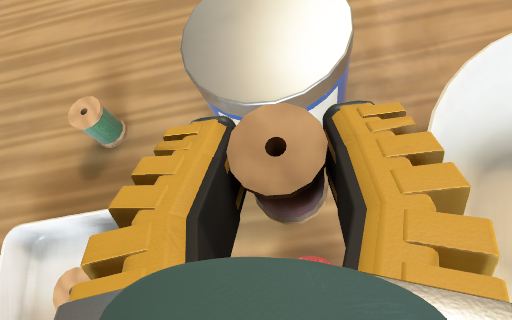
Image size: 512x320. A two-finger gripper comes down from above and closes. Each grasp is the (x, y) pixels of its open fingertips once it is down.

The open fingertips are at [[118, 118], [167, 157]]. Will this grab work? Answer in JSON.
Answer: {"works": false, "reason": "finger_hits_object"}

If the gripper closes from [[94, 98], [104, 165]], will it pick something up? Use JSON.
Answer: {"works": true}

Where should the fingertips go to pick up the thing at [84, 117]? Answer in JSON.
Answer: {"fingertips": [[86, 148], [123, 106]]}

